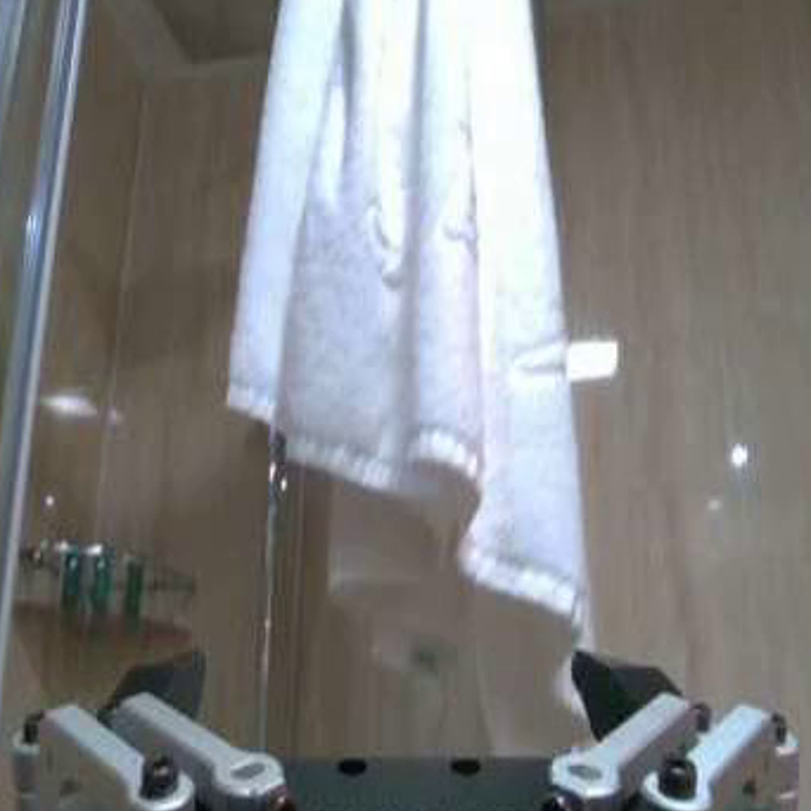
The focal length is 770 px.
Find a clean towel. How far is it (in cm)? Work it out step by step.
Pixel: (399, 333)
Opposite edges: (239, 287), (558, 257)
Apparent size = sqrt((558 - 239)**2 + (287 - 257)**2) = 320 px
Real size ~ 26.2 cm
Depth = focal length * real size / apparent size = 770 * 26.2 / 320 = 63.0 cm
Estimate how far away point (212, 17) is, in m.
1.594
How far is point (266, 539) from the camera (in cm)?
144.3
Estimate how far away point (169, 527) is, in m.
1.497
